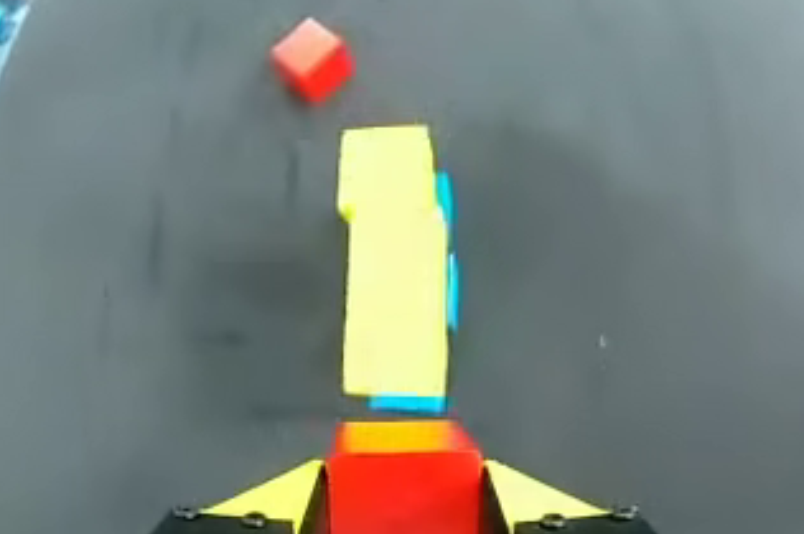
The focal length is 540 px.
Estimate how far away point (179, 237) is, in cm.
28.7
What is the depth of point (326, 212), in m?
0.278
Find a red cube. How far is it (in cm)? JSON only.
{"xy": [311, 57], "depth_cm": 27.0}
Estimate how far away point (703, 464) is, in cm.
22.2
